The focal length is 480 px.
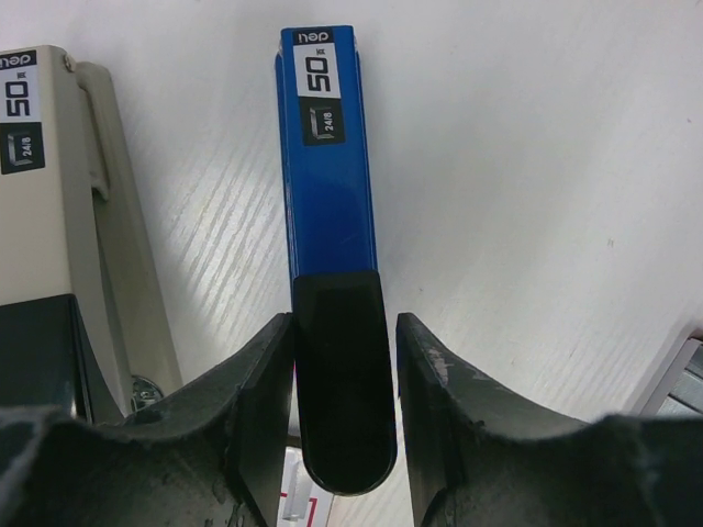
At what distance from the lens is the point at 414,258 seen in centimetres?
19.2

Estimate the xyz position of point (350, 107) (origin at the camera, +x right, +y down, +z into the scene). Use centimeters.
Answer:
(0.0, -4.8, 14.4)

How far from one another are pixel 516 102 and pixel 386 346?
0.380 ft

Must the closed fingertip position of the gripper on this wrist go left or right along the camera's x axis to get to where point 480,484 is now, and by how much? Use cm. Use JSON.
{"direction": "right", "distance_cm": 2.0}

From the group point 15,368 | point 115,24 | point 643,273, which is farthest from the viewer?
point 643,273

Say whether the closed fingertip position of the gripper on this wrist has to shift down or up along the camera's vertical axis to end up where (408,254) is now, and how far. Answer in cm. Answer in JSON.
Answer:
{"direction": "up", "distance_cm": 2.3}

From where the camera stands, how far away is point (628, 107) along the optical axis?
190 millimetres

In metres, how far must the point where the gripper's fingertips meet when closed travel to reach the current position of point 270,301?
0.05

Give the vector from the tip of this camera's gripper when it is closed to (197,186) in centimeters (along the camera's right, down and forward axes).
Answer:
(-5.8, -4.9, 3.6)

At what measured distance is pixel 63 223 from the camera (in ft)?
0.46

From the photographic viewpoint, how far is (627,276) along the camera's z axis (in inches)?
7.75

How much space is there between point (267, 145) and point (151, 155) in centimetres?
4.5

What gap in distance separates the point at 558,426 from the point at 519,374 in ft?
0.46

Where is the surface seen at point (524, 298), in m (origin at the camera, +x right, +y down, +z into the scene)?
(0.072, 0.014, 0.196)

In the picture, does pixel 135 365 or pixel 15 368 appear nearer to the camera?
pixel 15 368

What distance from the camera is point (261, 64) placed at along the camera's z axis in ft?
0.59

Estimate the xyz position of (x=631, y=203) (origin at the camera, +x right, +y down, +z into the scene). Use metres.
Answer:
(0.115, -0.025, 0.194)

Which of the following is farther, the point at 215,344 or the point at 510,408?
the point at 215,344

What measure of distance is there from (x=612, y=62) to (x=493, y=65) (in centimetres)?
4.8

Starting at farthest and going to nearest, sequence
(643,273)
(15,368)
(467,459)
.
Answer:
(643,273) → (15,368) → (467,459)

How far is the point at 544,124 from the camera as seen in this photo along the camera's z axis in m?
0.19

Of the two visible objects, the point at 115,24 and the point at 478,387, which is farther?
the point at 115,24

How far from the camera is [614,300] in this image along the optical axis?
19.8cm

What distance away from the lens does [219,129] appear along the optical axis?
0.18 m

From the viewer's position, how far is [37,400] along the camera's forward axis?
129 mm

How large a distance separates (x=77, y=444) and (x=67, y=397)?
10.9cm

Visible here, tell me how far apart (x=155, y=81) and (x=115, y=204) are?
4.9 centimetres
